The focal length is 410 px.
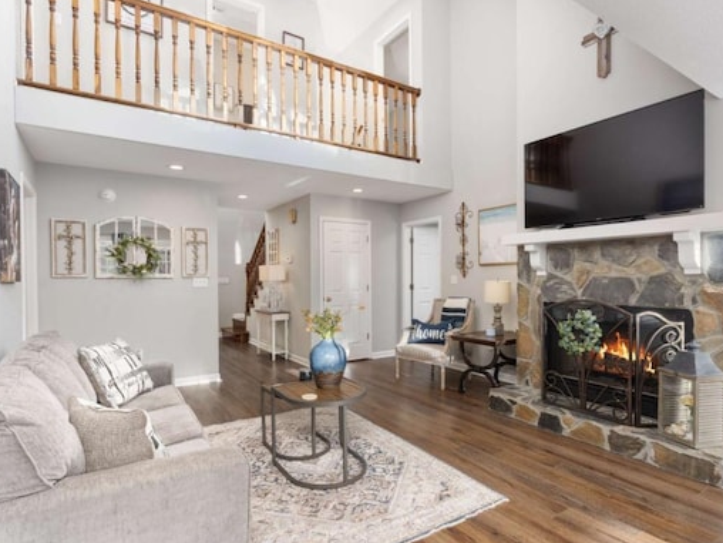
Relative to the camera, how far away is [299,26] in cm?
655

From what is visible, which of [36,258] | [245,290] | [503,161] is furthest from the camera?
[245,290]

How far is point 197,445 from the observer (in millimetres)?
2067

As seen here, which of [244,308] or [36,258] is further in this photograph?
[244,308]

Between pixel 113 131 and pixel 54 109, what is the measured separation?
0.39 m

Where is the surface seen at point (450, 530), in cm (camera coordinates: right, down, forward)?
(45, 129, 200)

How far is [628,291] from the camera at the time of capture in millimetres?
3160

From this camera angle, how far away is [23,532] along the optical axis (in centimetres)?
113

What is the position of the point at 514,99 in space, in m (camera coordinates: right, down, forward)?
(1.77, -1.98, 4.71)

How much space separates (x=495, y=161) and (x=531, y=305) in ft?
6.41

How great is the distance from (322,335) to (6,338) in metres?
1.99

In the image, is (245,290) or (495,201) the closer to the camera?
(495,201)

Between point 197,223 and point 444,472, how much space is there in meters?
3.89

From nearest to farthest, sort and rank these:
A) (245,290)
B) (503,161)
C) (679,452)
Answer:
(679,452)
(503,161)
(245,290)

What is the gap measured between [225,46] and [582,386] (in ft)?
14.6

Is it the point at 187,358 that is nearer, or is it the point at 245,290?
the point at 187,358

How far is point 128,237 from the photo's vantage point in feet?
14.8

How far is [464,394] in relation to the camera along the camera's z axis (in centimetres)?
433

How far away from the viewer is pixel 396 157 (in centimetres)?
500

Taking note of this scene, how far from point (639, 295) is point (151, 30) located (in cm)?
597

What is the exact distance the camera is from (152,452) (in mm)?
1469

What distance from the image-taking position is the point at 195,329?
4.89 m

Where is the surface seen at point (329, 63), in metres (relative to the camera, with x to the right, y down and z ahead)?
(-0.35, -2.31, 4.60)
